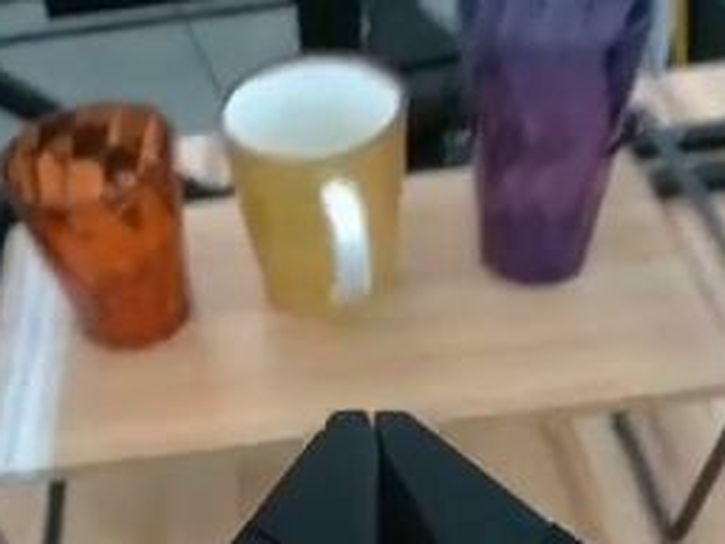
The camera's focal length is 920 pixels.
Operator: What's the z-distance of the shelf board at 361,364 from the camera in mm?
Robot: Roughly 502 millimetres.
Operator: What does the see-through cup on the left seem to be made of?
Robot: Clear plastic or glass
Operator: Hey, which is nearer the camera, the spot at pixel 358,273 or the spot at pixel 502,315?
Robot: The spot at pixel 358,273, I think.
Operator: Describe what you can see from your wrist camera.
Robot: Three drinking vessels stand in a row on a pale wooden board: an orange faceted cup, a yellow mug with a white handle and interior, and a tall purple tumbler. The tips of a dark gripper show at the bottom of the view. Thin dark metal legs or rods are visible around the board, and the picture is a bit blurry.
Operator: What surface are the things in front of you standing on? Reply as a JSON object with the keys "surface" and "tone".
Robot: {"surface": "flat wooden board", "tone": "light"}
